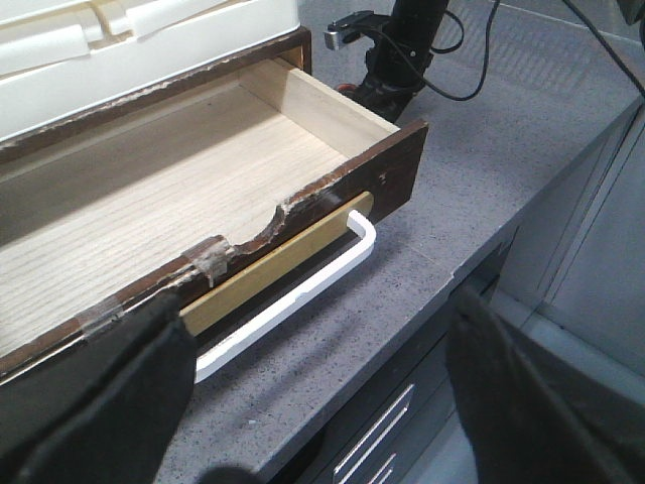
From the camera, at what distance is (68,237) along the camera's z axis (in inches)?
14.26

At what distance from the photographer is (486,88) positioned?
0.739m

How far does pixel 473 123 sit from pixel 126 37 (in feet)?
1.579

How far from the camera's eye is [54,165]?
0.415 metres

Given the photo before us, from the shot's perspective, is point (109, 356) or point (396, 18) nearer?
point (109, 356)

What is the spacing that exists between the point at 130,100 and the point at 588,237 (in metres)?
1.047

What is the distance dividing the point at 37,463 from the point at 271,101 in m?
0.440

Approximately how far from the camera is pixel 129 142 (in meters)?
0.439

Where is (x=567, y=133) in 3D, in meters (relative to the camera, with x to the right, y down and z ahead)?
(0.321, -0.113, 0.654)

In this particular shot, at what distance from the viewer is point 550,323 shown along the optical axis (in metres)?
1.372

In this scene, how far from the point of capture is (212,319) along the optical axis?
0.287 m

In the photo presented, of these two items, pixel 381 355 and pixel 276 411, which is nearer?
pixel 276 411

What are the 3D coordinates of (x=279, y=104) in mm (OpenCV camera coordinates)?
(-42, -110, 470)

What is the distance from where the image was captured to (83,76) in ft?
1.028

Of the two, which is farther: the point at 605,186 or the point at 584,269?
the point at 584,269

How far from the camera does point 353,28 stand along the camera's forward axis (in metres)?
0.577

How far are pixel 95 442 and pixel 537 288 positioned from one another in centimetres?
135.4

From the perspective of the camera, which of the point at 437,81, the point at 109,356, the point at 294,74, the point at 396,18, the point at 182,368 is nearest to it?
the point at 109,356

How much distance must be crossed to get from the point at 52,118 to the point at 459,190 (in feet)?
1.386

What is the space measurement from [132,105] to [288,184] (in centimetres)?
13.1

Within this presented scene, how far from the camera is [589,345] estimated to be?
1.318 metres

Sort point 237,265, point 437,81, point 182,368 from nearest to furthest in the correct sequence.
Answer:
1. point 182,368
2. point 237,265
3. point 437,81

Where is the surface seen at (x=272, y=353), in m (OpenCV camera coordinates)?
(-0.044, 0.117, 0.433)
